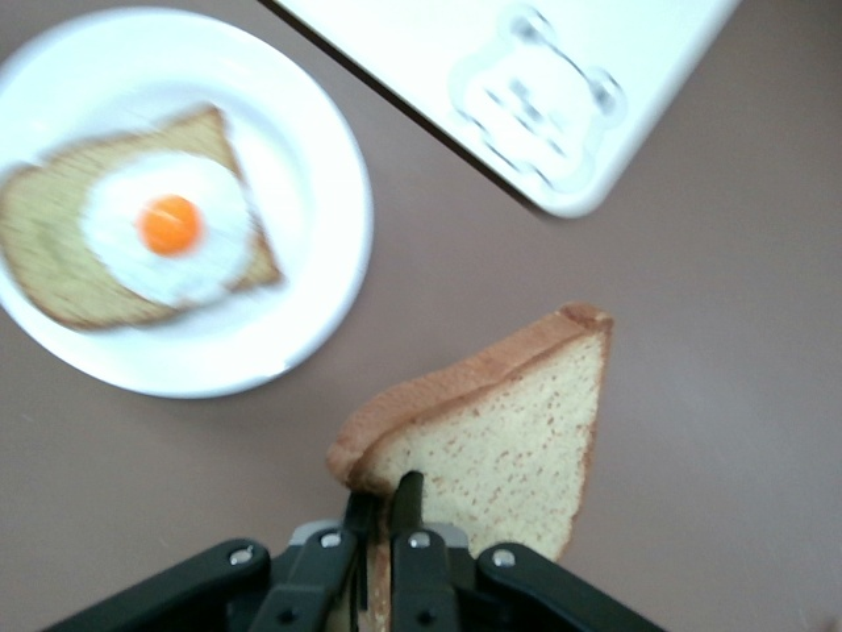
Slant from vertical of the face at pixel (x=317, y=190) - 57 deg
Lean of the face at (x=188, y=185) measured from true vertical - 64 deg
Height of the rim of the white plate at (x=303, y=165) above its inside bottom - 0.02m
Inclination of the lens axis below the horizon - 79 deg
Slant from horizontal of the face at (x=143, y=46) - 16 deg
